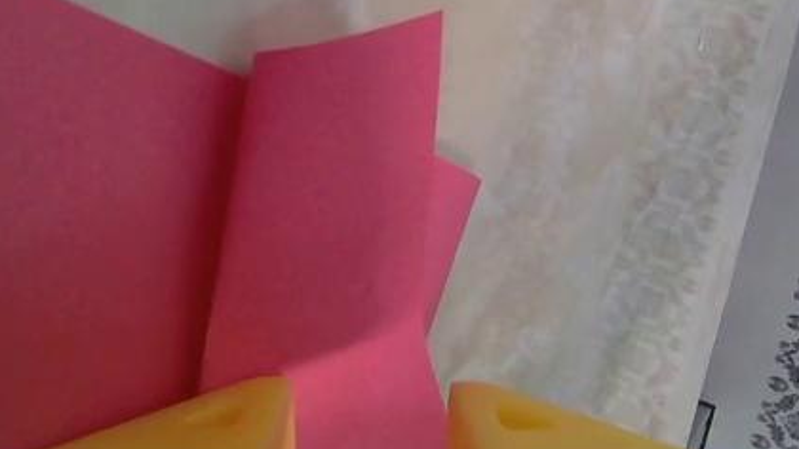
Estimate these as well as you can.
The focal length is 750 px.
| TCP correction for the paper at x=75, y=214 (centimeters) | 2.8 left, 3.6 up |
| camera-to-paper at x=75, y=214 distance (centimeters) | 6.9 |
